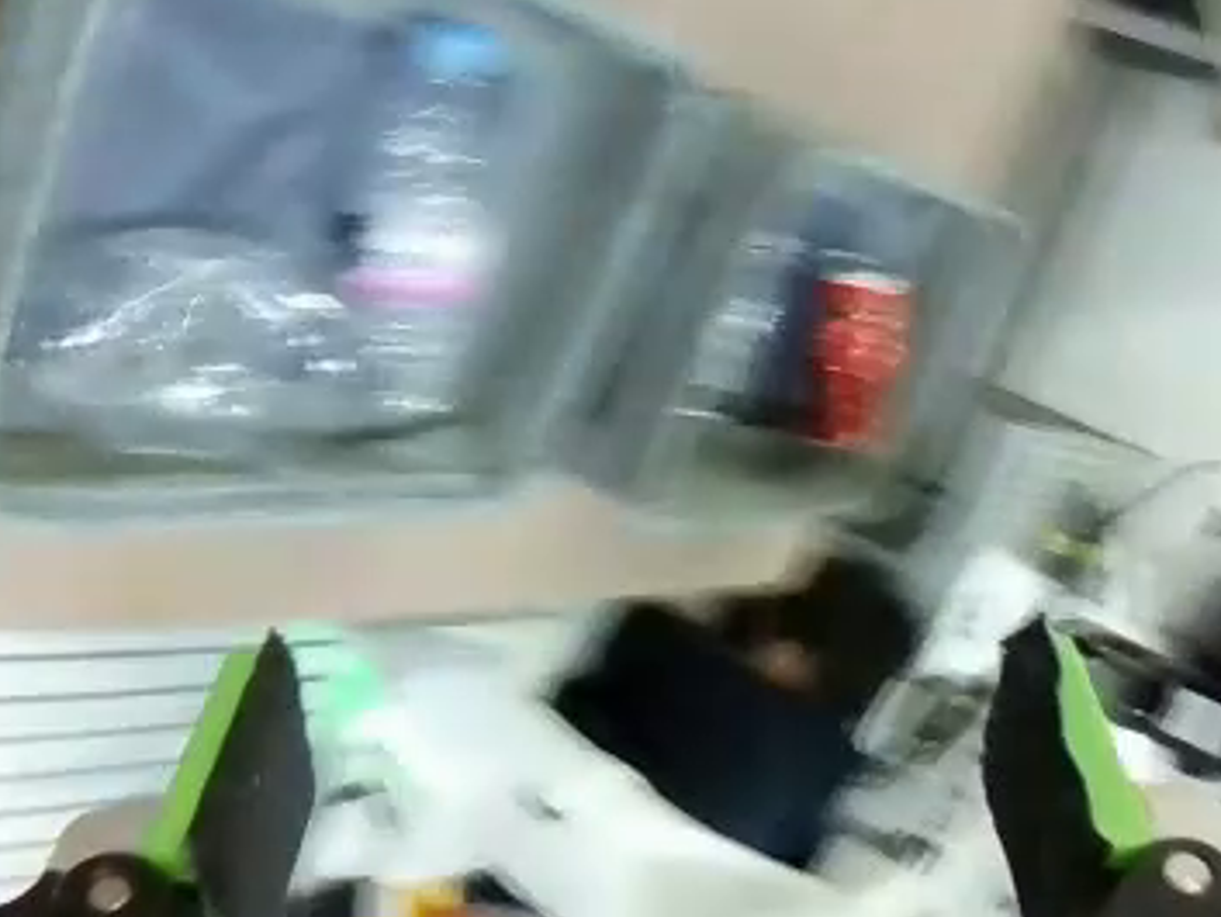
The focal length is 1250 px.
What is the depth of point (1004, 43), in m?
0.886
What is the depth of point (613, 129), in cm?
56.2
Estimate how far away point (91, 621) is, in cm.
51.6
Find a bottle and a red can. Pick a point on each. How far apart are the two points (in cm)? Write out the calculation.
Bottle: pixel (430, 243), depth ≈ 50.1 cm
Red can: pixel (859, 354), depth ≈ 80.3 cm
Gap in the image plane ≈ 24.6 cm
Depth gap = 80.3 - 50.1 = 30.2 cm
Total distance = √(gap in the image plane² + depth gap²) = √(24.6² + 30.2²) = 39.0 cm
